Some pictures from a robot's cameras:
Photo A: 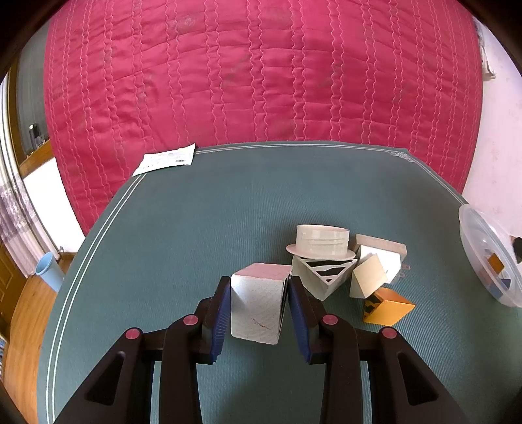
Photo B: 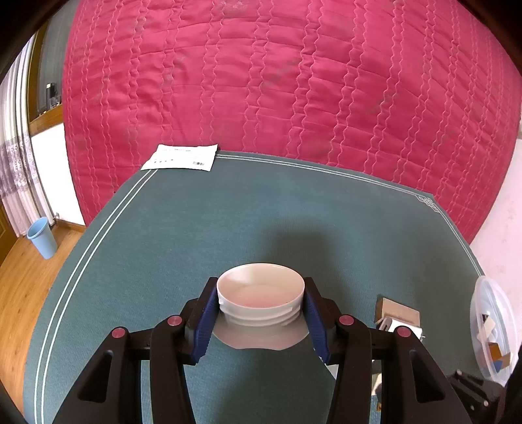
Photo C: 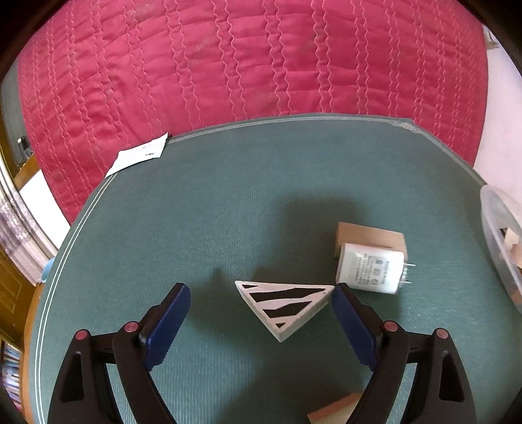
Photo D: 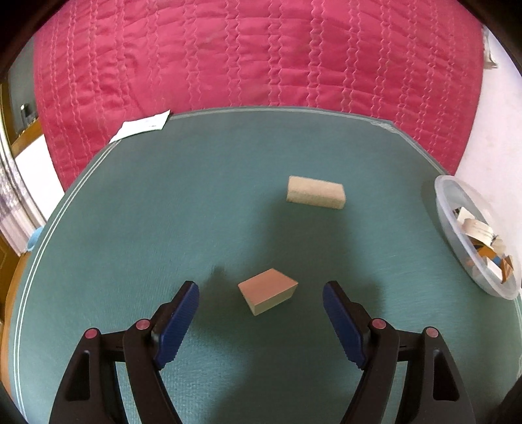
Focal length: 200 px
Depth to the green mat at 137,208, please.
197 millimeters
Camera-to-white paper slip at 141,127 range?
372 millimeters
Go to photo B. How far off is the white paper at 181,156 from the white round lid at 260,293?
365 millimeters
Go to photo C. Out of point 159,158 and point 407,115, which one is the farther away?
point 407,115
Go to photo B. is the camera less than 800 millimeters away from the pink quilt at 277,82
yes
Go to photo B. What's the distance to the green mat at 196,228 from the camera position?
244 millimeters
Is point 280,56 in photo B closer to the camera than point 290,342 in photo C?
no
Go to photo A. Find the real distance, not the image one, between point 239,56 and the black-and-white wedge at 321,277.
492 millimeters
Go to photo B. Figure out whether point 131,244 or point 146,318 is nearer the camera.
point 146,318
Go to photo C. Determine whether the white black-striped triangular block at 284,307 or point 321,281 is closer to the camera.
the white black-striped triangular block at 284,307
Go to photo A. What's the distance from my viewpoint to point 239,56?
340 millimeters
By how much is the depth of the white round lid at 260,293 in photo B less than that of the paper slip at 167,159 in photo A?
311 millimeters
